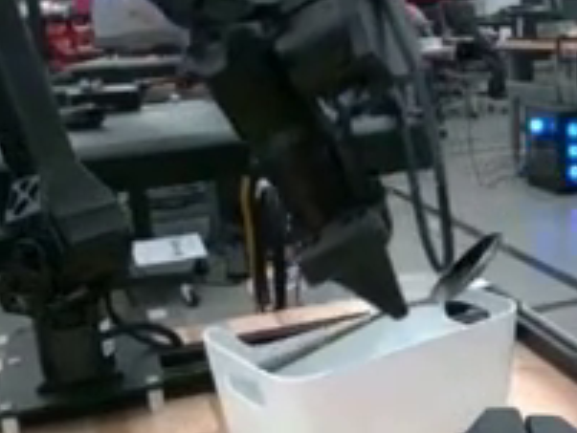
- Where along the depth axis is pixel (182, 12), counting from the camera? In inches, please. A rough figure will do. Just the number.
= 23
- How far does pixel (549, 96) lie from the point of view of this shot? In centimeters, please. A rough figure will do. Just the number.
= 532
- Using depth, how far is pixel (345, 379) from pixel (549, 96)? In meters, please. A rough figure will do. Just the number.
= 5.05
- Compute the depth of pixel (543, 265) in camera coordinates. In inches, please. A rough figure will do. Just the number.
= 151
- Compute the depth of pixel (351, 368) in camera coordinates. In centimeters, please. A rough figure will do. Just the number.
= 56
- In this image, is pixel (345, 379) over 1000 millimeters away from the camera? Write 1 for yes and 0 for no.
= 0
